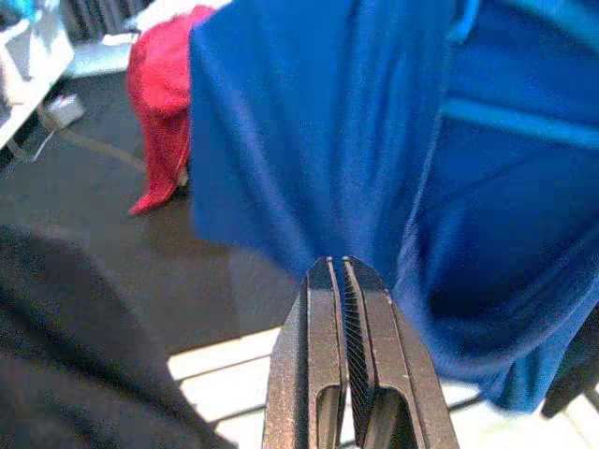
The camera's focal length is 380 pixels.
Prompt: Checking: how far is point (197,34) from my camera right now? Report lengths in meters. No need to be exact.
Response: That's 0.30 m.

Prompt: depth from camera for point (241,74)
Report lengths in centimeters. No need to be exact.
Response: Depth: 30 cm.

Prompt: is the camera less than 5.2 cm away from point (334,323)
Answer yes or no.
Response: No.

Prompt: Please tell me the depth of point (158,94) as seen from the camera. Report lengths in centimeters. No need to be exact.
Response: Its depth is about 115 cm.

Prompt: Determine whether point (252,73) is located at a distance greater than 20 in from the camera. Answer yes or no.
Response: No.

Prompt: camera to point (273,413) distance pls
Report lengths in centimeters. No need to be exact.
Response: The camera is 7 cm from point (273,413).

